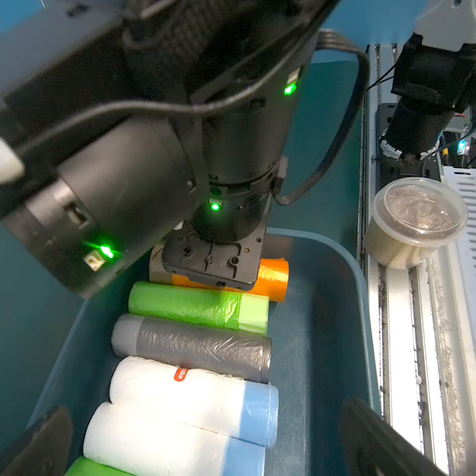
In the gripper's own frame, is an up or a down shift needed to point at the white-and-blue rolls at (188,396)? Move the gripper down.
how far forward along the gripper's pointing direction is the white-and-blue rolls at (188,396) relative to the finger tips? 85mm more.
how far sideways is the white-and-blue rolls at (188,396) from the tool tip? About 10mm left, I think.
